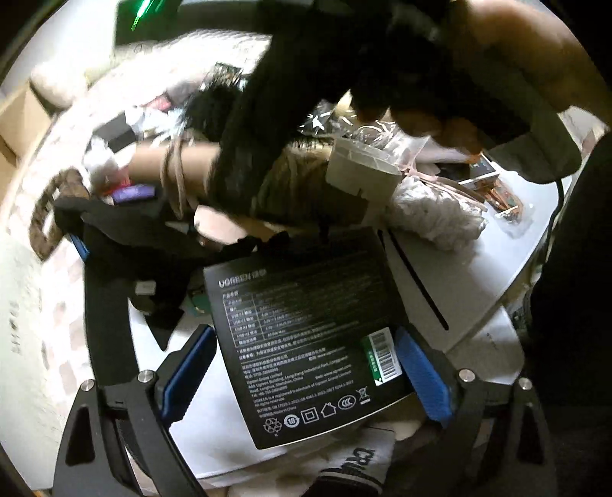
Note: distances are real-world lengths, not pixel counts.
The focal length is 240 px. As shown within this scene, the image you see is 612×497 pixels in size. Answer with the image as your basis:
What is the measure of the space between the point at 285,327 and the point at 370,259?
55 millimetres

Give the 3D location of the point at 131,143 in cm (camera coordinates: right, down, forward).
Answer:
(-23.8, -16.3, 22.7)

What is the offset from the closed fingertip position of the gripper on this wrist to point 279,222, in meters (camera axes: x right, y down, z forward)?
(-0.016, -0.061, 0.023)

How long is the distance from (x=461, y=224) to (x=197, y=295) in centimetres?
19.9

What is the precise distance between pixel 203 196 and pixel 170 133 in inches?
6.38

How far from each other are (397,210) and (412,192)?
0.71 inches

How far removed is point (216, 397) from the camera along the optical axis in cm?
13.4

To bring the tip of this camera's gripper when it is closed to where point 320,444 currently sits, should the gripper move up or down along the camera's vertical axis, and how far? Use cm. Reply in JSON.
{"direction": "down", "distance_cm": 9.0}

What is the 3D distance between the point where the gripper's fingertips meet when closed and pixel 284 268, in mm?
36

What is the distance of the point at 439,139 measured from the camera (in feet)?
0.255

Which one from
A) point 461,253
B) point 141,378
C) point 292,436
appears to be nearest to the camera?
point 141,378

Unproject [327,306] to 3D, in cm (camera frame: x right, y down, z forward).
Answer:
(1.1, 2.1, 11.1)

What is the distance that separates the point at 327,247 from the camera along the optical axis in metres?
0.120

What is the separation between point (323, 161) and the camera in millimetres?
140

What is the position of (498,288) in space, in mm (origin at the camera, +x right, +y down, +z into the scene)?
(172, 24, 153)

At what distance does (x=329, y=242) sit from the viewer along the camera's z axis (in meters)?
0.121

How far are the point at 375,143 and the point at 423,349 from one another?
14.5 centimetres

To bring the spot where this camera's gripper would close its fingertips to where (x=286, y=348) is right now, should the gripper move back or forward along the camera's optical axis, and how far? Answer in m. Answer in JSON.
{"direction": "back", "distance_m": 0.027}

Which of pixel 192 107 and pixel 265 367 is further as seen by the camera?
pixel 192 107

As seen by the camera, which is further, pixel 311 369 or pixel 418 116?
pixel 311 369

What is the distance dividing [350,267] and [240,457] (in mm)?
150

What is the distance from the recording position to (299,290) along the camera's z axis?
0.112 m

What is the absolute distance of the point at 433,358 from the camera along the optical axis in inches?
3.09

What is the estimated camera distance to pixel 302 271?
0.115 metres

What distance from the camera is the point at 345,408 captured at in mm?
96

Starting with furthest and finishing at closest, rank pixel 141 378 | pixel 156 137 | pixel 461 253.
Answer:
1. pixel 156 137
2. pixel 461 253
3. pixel 141 378

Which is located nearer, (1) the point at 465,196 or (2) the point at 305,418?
(2) the point at 305,418
